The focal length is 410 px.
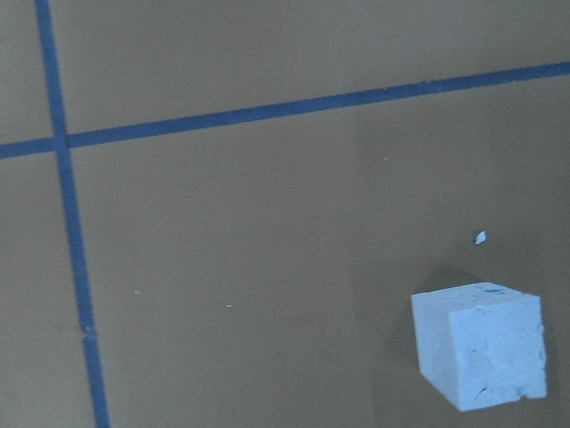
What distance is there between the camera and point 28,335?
11.58 inches

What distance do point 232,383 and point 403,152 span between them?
8.39 inches

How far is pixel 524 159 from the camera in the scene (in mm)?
317

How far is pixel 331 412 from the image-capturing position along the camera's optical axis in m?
0.307

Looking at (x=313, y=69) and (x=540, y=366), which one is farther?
(x=313, y=69)

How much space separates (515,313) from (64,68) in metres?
0.344

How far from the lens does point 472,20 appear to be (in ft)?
1.036

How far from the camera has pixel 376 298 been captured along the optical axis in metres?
0.310

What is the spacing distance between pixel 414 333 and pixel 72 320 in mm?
250

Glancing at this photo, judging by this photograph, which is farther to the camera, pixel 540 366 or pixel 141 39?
pixel 141 39

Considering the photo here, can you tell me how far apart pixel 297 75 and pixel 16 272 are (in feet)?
0.810

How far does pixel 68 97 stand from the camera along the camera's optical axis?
29.6cm

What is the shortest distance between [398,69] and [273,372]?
0.244 metres

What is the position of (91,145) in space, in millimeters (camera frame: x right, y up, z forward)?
(-139, 51, 298)

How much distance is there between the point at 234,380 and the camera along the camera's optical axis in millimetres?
303

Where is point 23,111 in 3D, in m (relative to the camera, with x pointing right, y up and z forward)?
(-0.187, 0.074, 0.294)

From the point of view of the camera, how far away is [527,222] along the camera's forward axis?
1.040 feet

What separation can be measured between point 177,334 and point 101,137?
0.152 meters

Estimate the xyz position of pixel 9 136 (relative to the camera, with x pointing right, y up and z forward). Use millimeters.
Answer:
(-196, 57, 294)

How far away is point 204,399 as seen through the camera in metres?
0.302
